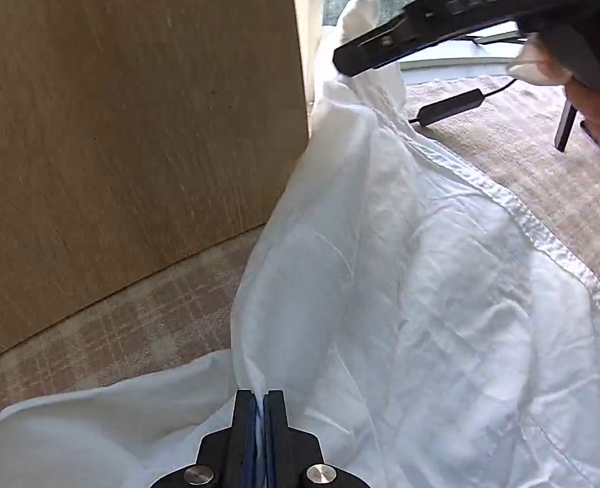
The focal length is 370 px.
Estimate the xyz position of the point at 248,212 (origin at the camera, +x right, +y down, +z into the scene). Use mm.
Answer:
(-29, -18, 207)

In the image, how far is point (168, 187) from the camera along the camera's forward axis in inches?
6.54

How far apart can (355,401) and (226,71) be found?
0.503ft

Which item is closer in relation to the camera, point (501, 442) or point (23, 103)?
point (23, 103)

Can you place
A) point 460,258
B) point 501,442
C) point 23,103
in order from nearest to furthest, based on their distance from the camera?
point 23,103 → point 501,442 → point 460,258

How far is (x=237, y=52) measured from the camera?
0.14 metres

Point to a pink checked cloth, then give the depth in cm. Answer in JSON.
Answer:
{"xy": [123, 330], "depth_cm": 17.3}

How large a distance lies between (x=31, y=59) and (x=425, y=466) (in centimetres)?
22.7

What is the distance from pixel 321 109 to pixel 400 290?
0.10 metres

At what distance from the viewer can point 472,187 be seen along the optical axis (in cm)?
22.6

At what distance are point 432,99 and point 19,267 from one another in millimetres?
352

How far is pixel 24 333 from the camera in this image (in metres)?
0.16

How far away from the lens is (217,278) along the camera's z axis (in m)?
0.19

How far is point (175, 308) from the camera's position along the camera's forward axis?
7.14 inches

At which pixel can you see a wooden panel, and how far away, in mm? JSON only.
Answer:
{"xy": [27, 108], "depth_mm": 105}

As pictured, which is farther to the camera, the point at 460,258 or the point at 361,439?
the point at 460,258

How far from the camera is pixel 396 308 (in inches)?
6.87

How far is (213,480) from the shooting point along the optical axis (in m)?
0.07

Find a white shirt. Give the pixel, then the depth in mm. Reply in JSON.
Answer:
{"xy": [445, 330], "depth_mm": 170}

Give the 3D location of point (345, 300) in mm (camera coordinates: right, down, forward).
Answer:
(21, 25, 164)
